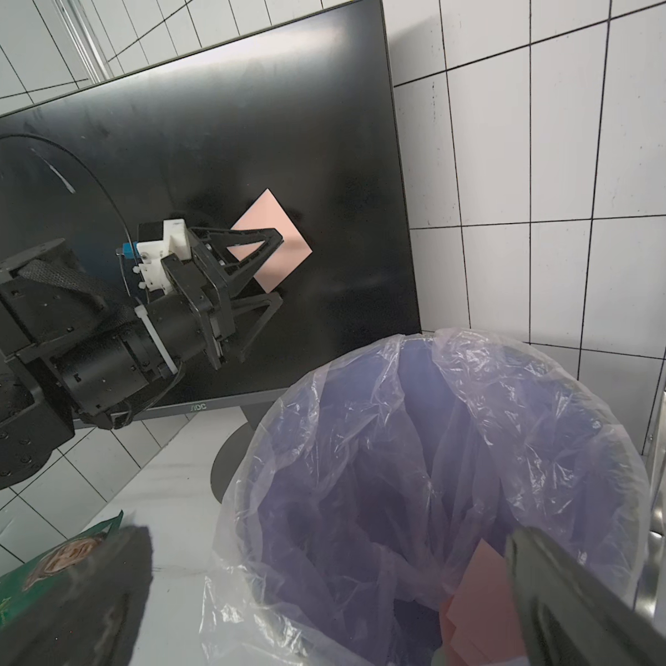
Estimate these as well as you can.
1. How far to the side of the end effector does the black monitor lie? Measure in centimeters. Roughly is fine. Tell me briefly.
Approximately 6 centimeters to the left.
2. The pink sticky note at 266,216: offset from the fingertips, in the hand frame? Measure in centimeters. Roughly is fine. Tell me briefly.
Move 7 centimeters to the left, 1 centimeter up and 34 centimeters forward.
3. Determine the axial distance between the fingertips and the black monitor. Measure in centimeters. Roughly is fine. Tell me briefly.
Around 35 centimeters to go.
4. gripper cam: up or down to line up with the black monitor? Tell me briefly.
I'd say up.
